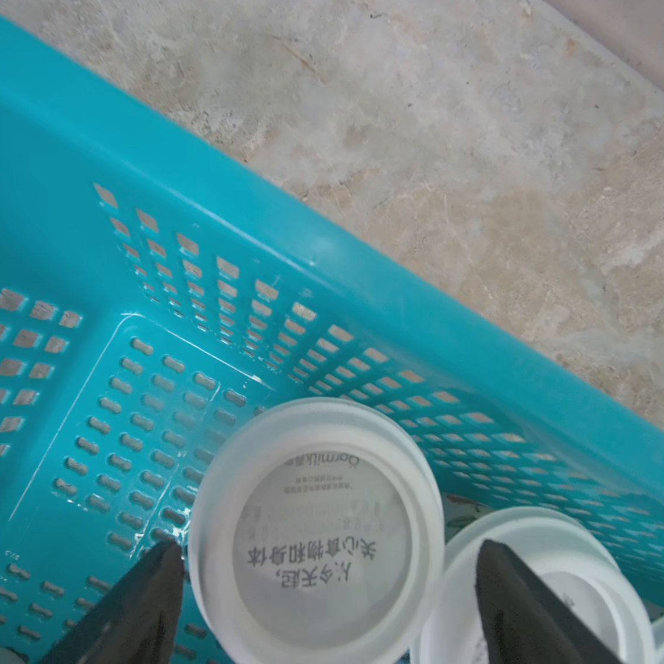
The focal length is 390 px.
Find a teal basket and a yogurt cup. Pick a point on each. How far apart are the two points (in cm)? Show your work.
Teal basket: at (64, 294), depth ≈ 15.2 cm
Yogurt cup: at (324, 570), depth ≈ 10.4 cm
Difference across the image ≈ 12.5 cm
Depth difference = 15.2 - 10.4 = 4.8 cm
Straight-line distance = √(difference across the image² + depth difference²) = √(12.5² + 4.8²) = 13.4 cm
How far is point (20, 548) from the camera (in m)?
0.167
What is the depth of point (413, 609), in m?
0.103
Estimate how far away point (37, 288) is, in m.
0.140
